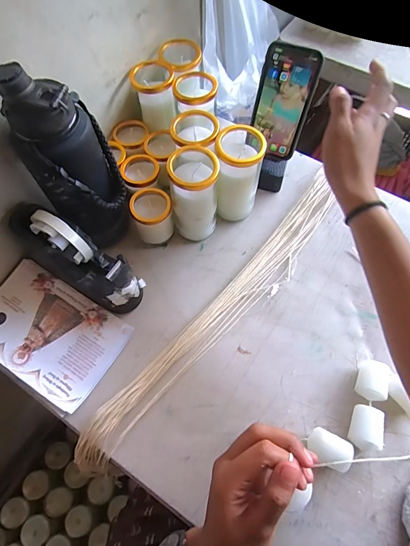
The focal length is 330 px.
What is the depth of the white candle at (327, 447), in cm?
40.2
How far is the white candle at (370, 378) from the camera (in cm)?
44.3
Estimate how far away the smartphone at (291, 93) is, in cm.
49.5
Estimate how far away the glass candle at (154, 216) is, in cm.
51.9
